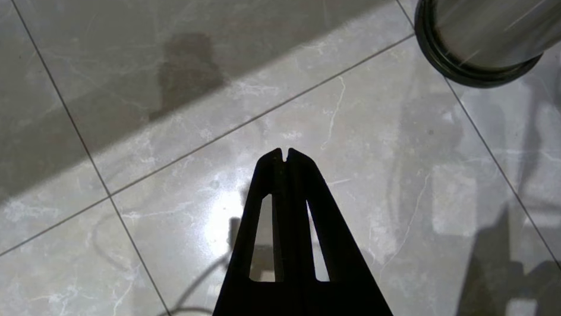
sensor-to-spot at pixel <389, 164> distance: 27.1 inches
distance camera to the spot at pixel <11, 221>: 24.5 inches
the spot at pixel <523, 162> z-depth: 27.8 inches
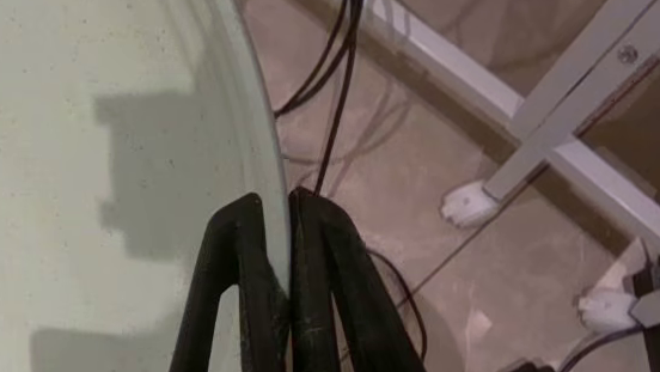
sensor-to-spot at pixel <413, 85> distance: 34.0 inches
distance camera to the spot at pixel <77, 47>: 5.8 inches
the spot at pixel <568, 139> z-depth: 26.6 inches
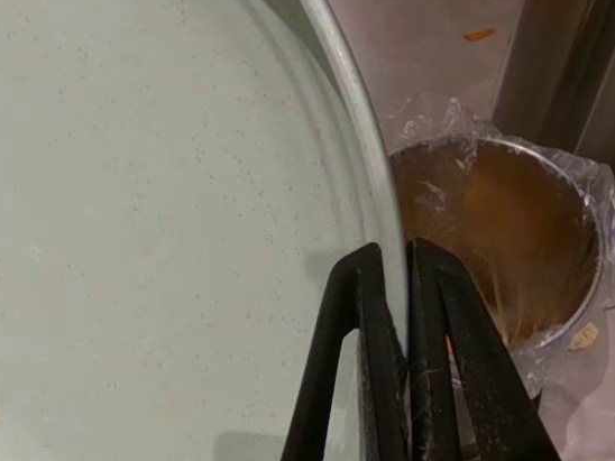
sensor-to-spot at pixel <484, 82> distance: 40.6 inches
distance camera to the spot at pixel <331, 121>: 5.4 inches
the spot at pixel <278, 86> z-depth: 5.7 inches
